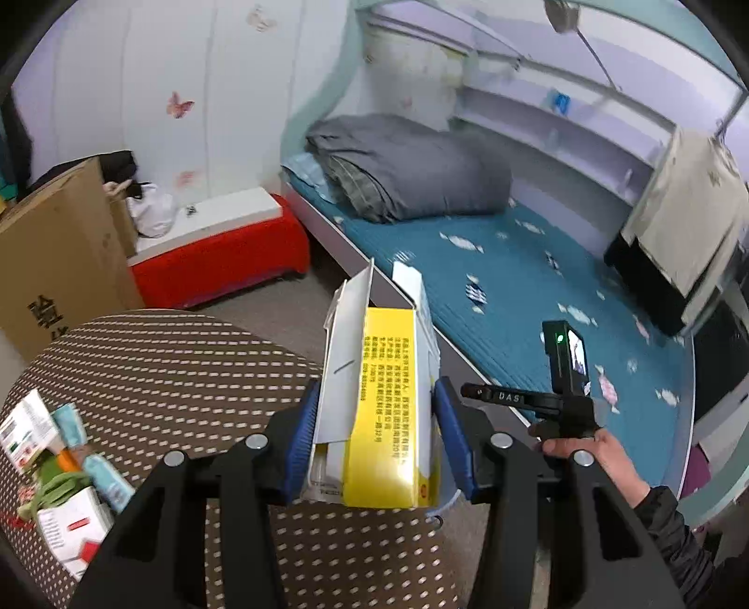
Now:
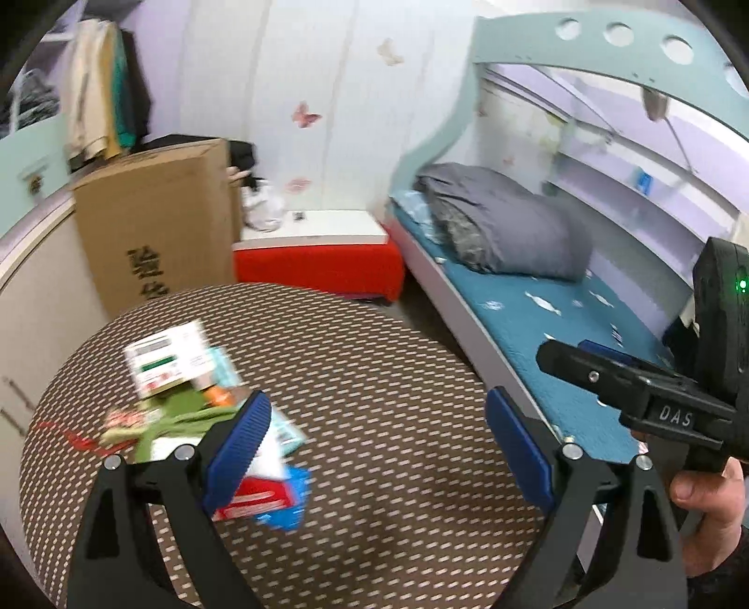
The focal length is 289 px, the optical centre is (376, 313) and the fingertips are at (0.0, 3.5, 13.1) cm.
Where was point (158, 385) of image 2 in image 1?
[26, 460]
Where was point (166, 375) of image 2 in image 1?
[28, 450]
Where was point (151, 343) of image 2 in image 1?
[8, 425]
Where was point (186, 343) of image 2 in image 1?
[30, 416]
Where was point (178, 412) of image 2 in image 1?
[44, 482]
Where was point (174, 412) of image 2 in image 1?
[43, 482]
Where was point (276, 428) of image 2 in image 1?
[110, 487]
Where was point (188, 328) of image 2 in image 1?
[30, 397]
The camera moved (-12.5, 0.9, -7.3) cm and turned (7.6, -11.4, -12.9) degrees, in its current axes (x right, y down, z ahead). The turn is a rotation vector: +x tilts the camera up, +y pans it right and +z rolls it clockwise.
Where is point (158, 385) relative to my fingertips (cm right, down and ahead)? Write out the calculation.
In image 1: (26, 460)
Lens distortion: too large to triangulate
Depth by eye ≈ 18.5 cm
Right of the camera ≈ -18.3 cm
Down from the camera ≈ 6.1 cm
From the fingertips = (right, down, depth) − fingertips = (-18.3, 6.1, 18.5) − (0.0, 3.5, 13.1) = (-18.3, 2.6, 5.4) cm
Between the fingers? no
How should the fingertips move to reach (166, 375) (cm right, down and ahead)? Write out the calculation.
In image 1: (28, 450)
Lens distortion: too large to triangulate
Depth by eye ≈ 19.3 cm
Right of the camera ≈ -17.9 cm
Down from the camera ≈ 5.3 cm
From the fingertips = (right, down, depth) − fingertips = (-17.9, 5.3, 19.3) − (0.0, 3.5, 13.1) = (-17.9, 1.8, 6.2) cm
Between the fingers? no
